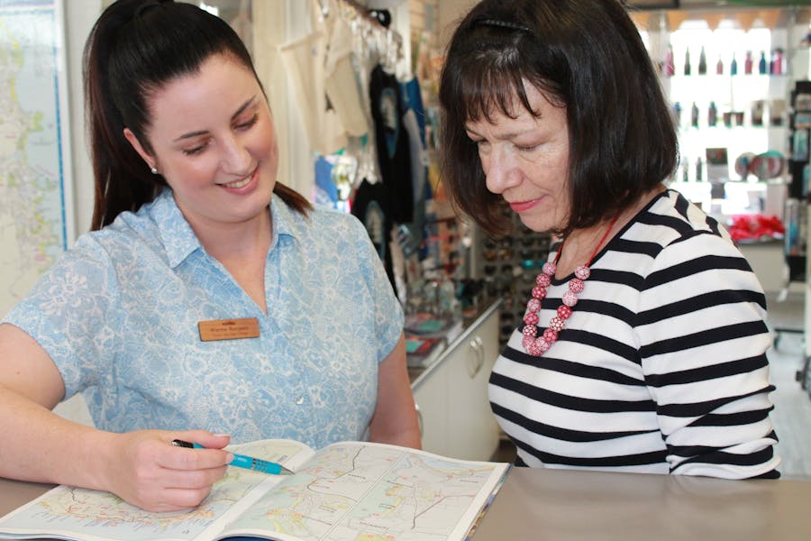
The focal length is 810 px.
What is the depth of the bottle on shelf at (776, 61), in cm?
807.8
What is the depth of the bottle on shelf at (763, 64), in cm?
806.2
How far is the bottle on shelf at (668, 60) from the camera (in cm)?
791.4
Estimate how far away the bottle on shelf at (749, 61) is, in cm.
805.5
